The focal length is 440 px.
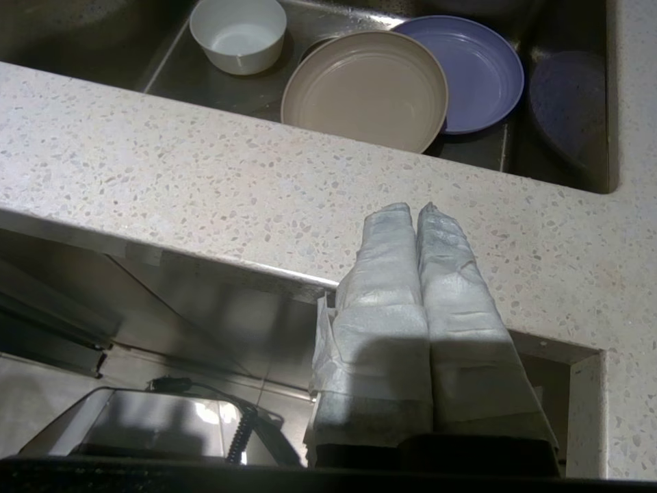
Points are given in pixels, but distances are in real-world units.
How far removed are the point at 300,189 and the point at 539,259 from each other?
15.1 cm

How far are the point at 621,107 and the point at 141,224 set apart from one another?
1.095ft

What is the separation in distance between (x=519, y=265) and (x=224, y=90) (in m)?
0.480

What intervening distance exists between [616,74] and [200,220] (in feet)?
1.040

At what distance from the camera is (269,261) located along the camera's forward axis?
254 mm

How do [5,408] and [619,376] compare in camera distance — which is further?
[5,408]

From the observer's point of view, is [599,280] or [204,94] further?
[204,94]

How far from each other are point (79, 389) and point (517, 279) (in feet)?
3.797

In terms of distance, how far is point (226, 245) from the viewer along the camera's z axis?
25.9 cm

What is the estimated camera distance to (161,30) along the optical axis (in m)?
0.619

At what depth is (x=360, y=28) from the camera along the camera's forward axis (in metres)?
0.641

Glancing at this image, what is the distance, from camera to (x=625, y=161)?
0.282m

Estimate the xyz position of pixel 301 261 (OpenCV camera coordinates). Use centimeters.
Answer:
(-1.5, 0.9, 25.3)

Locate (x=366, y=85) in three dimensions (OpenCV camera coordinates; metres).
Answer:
(0.049, -0.201, 0.550)

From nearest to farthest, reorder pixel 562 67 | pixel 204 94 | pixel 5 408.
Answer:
1. pixel 562 67
2. pixel 204 94
3. pixel 5 408

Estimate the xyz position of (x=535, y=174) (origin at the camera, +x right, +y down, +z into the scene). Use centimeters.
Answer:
(21.4, -7.5, 43.7)

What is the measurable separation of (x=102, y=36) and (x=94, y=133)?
0.311 m

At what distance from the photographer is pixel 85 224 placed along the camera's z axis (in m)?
0.268

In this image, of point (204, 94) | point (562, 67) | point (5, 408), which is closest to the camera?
point (562, 67)

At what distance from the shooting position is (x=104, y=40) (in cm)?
53.3

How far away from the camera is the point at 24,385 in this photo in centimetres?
112.5

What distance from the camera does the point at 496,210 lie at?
0.871 feet

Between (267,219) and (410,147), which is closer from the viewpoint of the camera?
(267,219)
